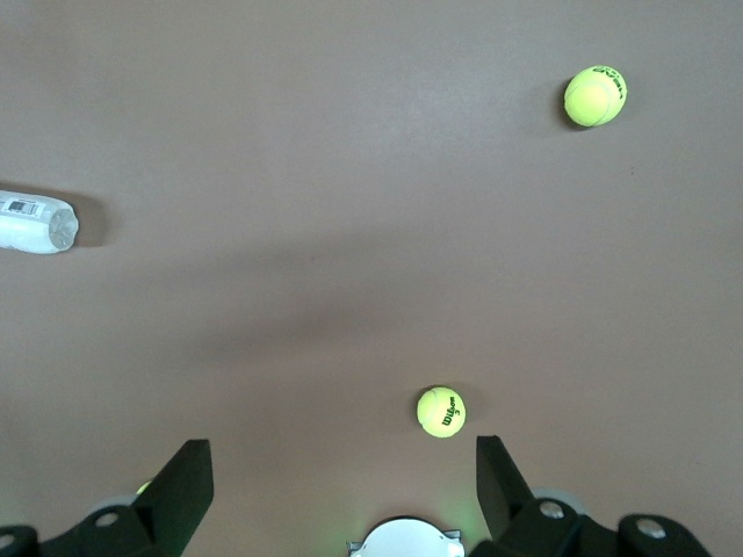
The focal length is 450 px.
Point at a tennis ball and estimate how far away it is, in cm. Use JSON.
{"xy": [597, 92], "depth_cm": 51.9}
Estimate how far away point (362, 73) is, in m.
0.568
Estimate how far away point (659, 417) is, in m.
0.678
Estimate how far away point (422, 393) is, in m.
0.678
